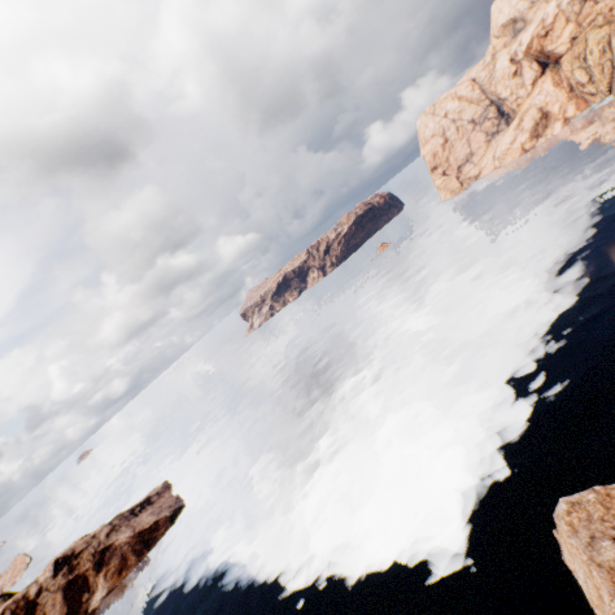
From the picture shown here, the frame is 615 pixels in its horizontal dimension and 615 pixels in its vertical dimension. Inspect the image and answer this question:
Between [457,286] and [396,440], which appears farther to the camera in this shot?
[457,286]

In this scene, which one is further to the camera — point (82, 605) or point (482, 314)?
point (82, 605)

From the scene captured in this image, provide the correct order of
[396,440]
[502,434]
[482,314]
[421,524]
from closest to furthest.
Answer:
1. [421,524]
2. [502,434]
3. [396,440]
4. [482,314]

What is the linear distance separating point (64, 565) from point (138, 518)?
13068 mm

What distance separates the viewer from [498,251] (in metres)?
74.2

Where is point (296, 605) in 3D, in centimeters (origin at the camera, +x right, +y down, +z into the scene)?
(-98, 2746, 3604)

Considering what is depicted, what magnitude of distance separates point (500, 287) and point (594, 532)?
4346cm

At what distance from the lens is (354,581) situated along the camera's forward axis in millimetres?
33819

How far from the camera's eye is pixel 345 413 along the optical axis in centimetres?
6205

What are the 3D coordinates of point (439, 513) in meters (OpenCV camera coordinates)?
(11.26, 17.67, 34.05)

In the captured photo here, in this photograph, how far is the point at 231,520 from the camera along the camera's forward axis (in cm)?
5819

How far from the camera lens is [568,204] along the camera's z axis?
70136 millimetres

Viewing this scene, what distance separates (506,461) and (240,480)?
46935 millimetres

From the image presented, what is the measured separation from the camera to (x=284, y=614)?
36.1 m

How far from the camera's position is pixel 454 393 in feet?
154

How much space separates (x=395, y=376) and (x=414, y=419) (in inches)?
511

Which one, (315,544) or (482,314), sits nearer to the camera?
(315,544)

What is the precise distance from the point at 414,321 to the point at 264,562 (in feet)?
151

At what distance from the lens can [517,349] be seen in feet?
151

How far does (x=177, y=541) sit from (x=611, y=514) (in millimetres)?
62678

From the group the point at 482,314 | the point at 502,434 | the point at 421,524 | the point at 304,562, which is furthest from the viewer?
the point at 482,314

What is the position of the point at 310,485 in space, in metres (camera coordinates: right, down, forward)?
(0.46, 23.09, 51.53)

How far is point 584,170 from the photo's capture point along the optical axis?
3077 inches
